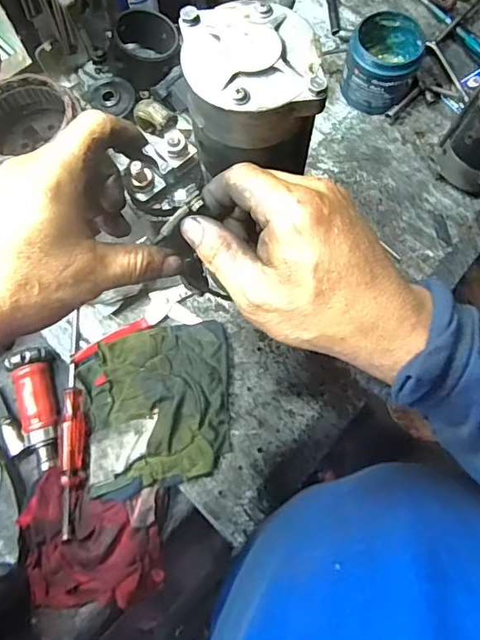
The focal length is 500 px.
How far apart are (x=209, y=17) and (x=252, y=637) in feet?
1.127

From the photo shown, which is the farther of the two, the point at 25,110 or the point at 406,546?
the point at 25,110

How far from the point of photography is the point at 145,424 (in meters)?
0.568

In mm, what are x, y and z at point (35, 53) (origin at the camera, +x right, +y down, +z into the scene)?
(-267, -347, 582)

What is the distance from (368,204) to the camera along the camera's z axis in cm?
61.2

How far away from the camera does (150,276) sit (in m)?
0.287

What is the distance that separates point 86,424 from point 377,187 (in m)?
0.441

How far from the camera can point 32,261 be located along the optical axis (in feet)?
0.786

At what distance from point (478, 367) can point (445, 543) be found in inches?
4.74

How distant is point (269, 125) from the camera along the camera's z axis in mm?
263

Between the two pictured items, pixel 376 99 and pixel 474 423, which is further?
pixel 376 99

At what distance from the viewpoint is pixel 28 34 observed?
55.6 cm

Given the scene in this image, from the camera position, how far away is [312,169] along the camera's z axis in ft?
2.058

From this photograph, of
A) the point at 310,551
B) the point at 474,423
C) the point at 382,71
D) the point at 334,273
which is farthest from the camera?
the point at 382,71

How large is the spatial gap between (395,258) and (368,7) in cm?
40.3

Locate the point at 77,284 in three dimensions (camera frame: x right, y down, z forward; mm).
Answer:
(-83, -22, 256)

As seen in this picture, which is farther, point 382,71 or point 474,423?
point 382,71

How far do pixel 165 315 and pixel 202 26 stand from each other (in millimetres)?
370

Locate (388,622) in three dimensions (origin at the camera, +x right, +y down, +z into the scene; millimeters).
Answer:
(72, 138, 287)

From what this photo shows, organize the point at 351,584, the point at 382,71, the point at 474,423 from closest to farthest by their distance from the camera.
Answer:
the point at 474,423
the point at 351,584
the point at 382,71

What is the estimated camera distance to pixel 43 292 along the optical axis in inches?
9.71

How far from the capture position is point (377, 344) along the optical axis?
0.875 feet

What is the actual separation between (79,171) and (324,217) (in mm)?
129
